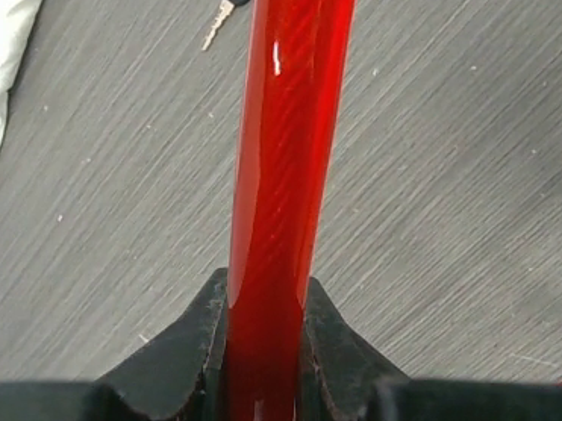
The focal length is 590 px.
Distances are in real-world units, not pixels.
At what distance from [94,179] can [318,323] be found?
0.377 metres

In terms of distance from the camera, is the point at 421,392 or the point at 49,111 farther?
the point at 49,111

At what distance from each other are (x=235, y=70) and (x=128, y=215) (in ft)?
0.434

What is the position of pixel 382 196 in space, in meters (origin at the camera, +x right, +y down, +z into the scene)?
(0.055, -0.008, 0.325)

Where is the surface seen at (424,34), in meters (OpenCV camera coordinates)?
(0.077, -0.094, 0.318)

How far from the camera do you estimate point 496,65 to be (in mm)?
298

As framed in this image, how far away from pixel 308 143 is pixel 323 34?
15 millimetres

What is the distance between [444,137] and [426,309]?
0.090m

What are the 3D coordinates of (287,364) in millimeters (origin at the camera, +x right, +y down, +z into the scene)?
(1, 26, 100)

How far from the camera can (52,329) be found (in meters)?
0.465

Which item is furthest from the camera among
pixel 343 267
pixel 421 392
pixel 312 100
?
pixel 343 267

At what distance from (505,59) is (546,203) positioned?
74mm

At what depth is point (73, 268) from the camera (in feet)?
1.495

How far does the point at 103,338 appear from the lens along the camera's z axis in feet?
1.423

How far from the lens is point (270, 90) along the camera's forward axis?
0.081 metres

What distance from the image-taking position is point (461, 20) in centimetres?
30.9

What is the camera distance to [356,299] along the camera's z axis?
1.082 feet

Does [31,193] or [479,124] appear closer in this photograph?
[479,124]

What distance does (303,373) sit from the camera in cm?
8.5

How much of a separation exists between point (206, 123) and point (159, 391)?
1.088ft

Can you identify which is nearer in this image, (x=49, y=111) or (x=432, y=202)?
(x=432, y=202)

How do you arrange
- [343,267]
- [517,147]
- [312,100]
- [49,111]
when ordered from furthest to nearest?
[49,111], [343,267], [517,147], [312,100]

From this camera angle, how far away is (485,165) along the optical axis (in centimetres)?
29.8
